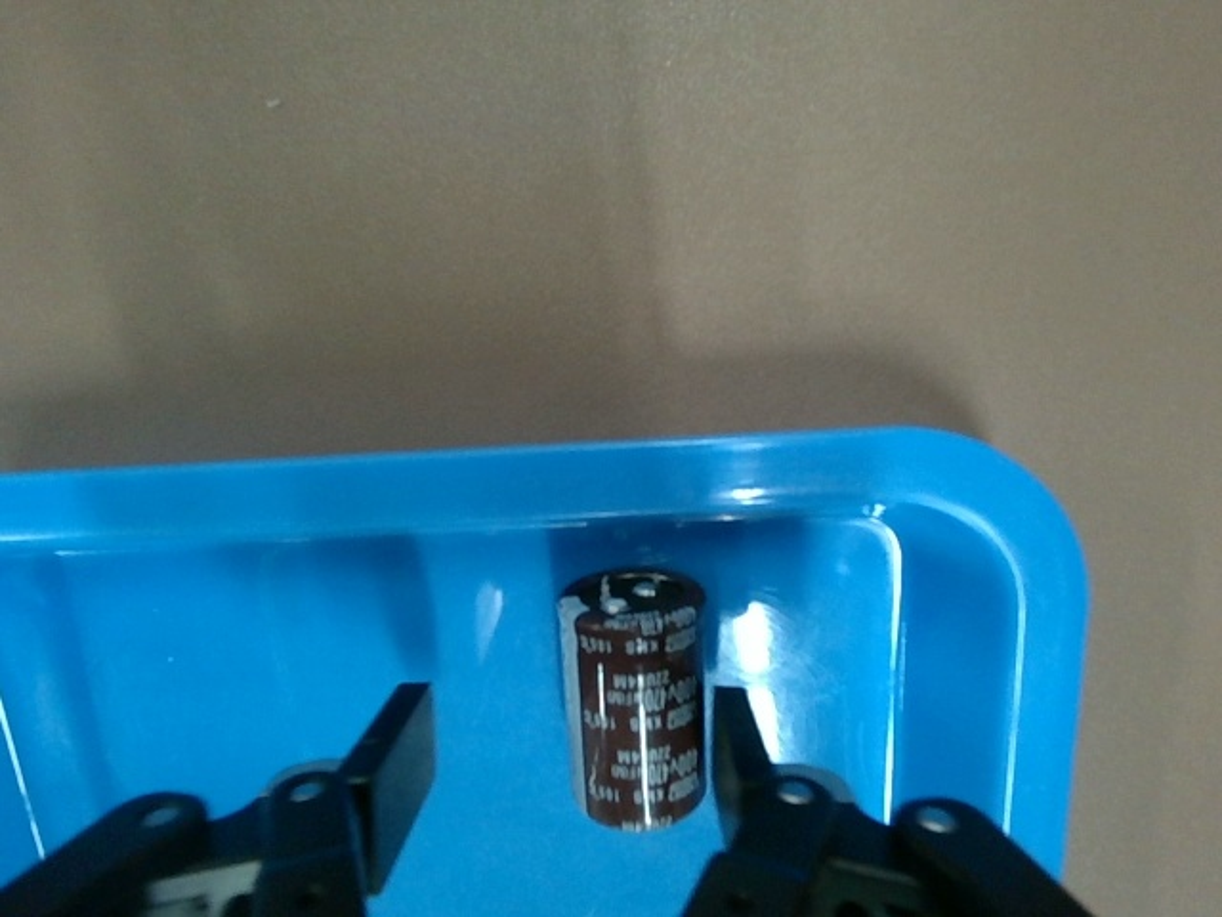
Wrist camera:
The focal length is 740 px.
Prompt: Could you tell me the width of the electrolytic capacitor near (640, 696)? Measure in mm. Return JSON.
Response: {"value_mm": 27}

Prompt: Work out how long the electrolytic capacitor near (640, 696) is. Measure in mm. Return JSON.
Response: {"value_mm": 52}

